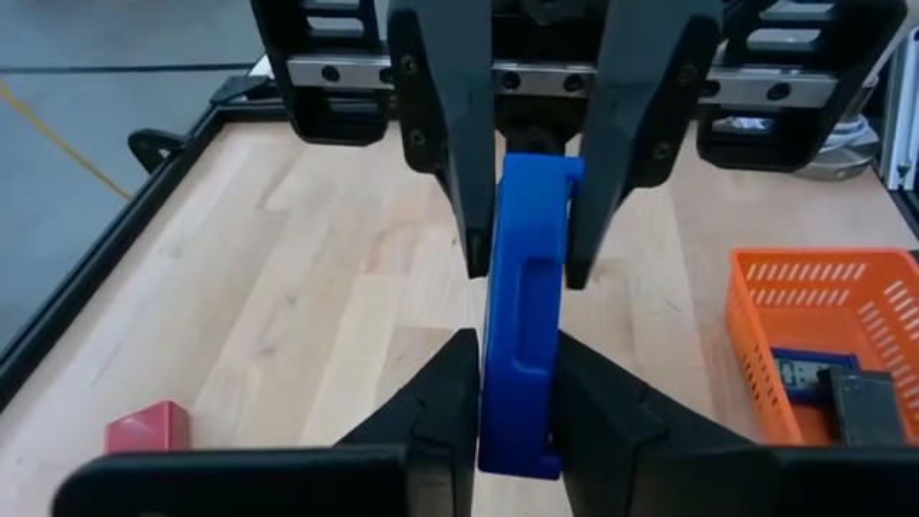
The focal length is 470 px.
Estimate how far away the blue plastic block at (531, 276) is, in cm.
8.8
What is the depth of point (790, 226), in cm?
40.0
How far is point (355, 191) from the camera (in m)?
0.490
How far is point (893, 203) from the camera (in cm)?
40.5
